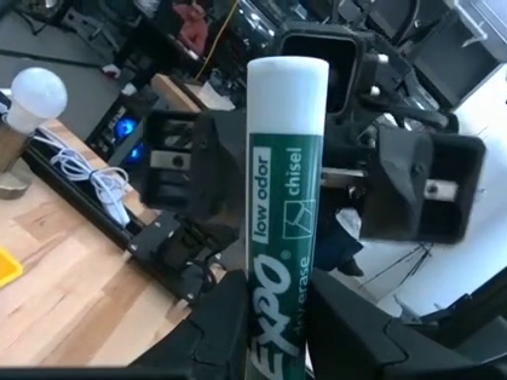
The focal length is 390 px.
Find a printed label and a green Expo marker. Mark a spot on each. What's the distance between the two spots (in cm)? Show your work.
Printed label: at (264, 345), depth ≈ 9.4 cm
Green Expo marker: at (278, 242), depth ≈ 8.8 cm
Offset across the image ≈ 2.5 cm
Depth offset = 9.4 - 8.8 = 0.6 cm
Straight-line distance = √(offset across the image² + depth offset²) = √(2.5² + 0.6²) = 2.6 cm
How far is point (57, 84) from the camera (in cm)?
44.7
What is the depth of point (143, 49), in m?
3.928
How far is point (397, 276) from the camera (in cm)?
470.9
